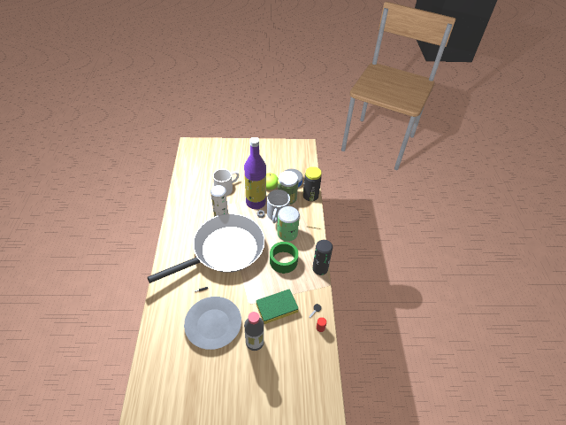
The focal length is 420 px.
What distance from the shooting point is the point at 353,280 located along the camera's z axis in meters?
2.23

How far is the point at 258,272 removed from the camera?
4.563 feet

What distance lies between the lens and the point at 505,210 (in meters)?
2.59

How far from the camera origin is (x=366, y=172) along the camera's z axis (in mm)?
2766

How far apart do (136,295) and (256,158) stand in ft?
3.76

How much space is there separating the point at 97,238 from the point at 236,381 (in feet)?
5.01

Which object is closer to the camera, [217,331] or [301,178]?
[217,331]

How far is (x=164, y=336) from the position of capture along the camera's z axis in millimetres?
1237

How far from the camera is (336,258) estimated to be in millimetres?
2318

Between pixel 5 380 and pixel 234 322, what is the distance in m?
1.28

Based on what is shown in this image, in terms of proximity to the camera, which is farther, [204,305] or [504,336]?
[504,336]

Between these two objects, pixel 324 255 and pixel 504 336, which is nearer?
pixel 324 255

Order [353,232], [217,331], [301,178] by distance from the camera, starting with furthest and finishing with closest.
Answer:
[353,232], [301,178], [217,331]

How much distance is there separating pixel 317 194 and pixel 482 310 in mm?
1191

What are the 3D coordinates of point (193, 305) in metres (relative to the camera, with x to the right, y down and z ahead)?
(-0.275, 0.286, 1.285)

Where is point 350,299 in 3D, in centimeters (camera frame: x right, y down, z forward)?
(34.7, 44.7, 215.4)

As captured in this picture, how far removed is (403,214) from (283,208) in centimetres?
132.7

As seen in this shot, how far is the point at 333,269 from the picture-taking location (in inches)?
89.31

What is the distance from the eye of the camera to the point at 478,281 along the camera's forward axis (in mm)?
2253

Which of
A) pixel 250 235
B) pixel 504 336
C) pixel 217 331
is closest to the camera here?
pixel 217 331

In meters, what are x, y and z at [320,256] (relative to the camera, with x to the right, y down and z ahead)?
(0.117, 0.136, 1.307)

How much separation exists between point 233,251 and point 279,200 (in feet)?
0.87

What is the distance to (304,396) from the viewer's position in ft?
3.75
